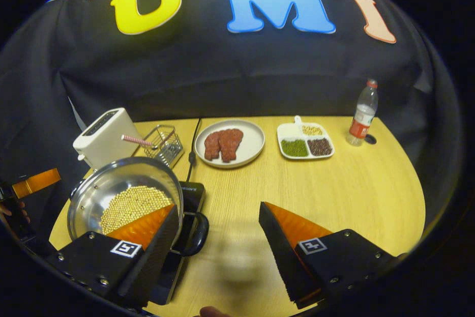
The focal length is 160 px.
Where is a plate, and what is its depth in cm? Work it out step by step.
Location: (252, 143)
Endpoints: (195, 143), (264, 143)
Size in the image = 264 - 195 = 69 px
Physical size ~ 20.5 cm
Distance = focal length * physical size / size in the image = 160 * 20.5 / 69 = 47.5 cm
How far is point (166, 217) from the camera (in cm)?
11.8
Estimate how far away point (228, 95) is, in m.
0.556
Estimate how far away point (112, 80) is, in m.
0.532
